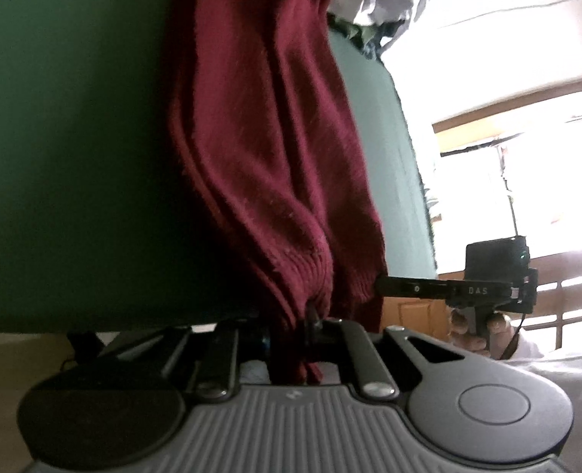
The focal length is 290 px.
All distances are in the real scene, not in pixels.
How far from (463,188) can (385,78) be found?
213.6 centimetres

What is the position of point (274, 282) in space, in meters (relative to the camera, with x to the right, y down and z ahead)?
(-0.008, 0.021, 0.129)

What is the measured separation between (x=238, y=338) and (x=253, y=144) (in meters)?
0.13

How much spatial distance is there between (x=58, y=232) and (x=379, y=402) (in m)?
0.15

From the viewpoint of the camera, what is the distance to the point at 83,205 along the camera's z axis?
0.12m

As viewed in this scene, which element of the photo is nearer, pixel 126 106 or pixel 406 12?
pixel 126 106

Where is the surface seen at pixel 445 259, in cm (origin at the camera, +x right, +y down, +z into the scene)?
(142.8, 21.9, 230.9)

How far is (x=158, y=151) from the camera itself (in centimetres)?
15.3

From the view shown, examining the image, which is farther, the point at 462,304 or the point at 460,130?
the point at 460,130

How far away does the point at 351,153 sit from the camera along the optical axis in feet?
0.80

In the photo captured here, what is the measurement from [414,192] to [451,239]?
7.229 ft

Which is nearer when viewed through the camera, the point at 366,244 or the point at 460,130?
the point at 366,244

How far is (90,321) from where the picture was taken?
111 mm

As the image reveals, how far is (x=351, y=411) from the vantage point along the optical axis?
4.9 cm

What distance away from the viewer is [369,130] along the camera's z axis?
379 millimetres

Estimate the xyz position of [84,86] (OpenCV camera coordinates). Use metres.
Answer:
(-0.127, -0.090, 0.118)

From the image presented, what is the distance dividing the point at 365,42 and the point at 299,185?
410 mm

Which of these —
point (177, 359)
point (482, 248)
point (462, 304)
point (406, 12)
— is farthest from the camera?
point (406, 12)

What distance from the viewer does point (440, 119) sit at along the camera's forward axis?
1.28 m

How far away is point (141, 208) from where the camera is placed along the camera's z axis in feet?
0.47

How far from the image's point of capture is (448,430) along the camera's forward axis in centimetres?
3.9

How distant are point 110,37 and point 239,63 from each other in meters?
0.10

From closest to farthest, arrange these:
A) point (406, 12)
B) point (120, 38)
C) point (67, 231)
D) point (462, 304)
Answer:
point (67, 231), point (120, 38), point (462, 304), point (406, 12)
